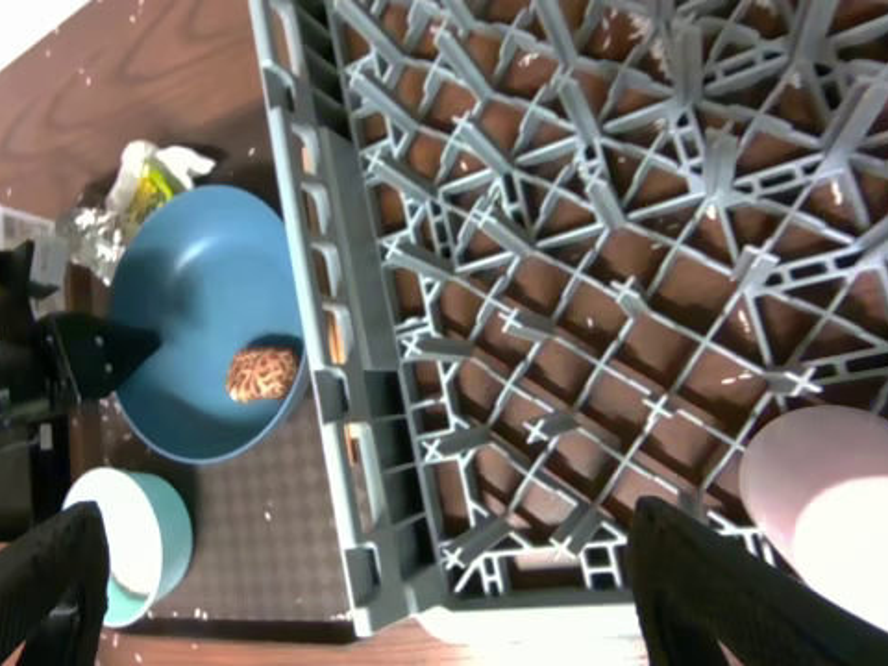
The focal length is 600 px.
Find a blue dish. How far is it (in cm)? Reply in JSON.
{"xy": [202, 278], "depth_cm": 49.8}
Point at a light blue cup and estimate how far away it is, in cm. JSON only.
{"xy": [135, 498], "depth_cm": 46.9}
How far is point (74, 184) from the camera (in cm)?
60.0
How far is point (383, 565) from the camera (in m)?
0.326
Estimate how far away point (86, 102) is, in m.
0.603
